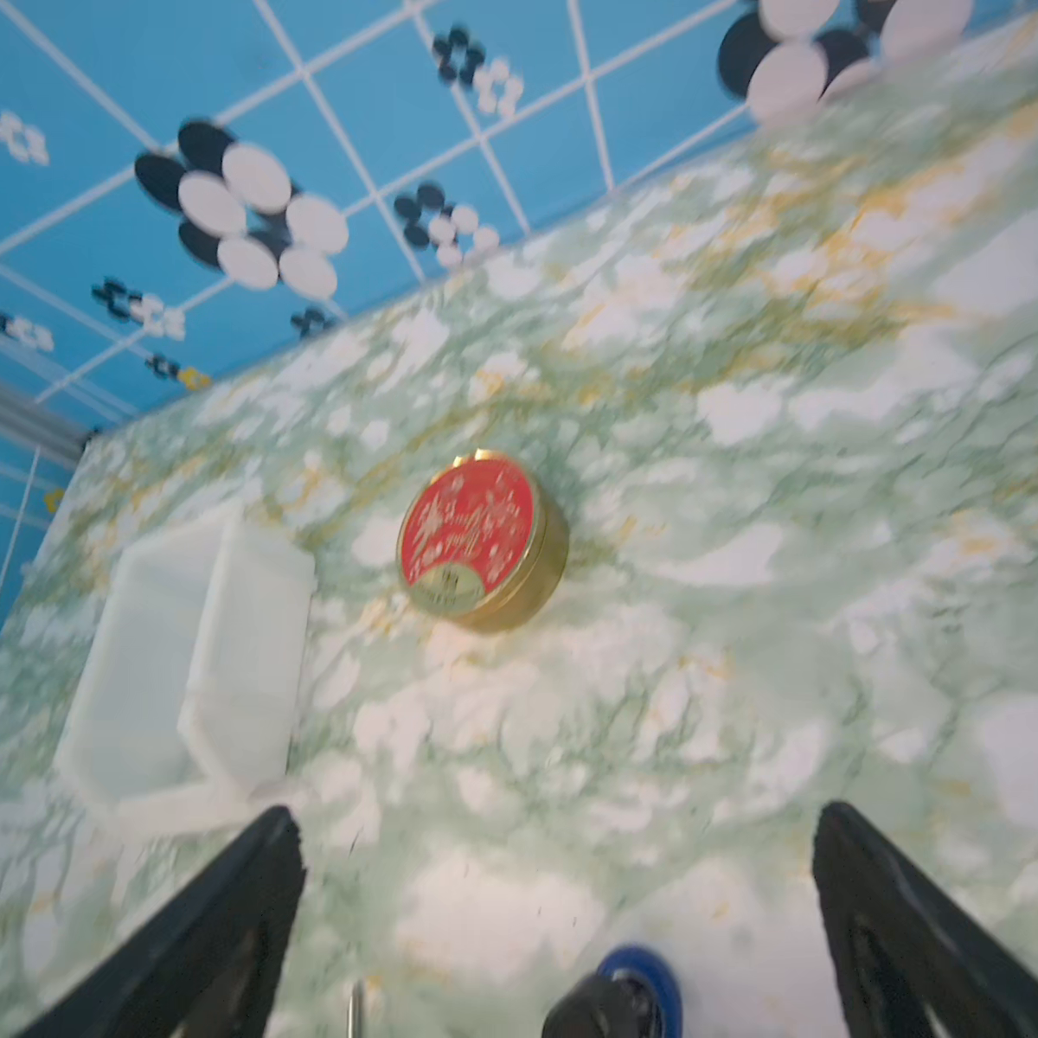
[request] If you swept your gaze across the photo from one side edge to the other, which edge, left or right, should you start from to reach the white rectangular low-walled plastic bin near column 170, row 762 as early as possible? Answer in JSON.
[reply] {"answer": "left"}
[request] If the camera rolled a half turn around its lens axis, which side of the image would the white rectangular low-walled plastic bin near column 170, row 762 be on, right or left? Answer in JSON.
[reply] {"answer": "right"}
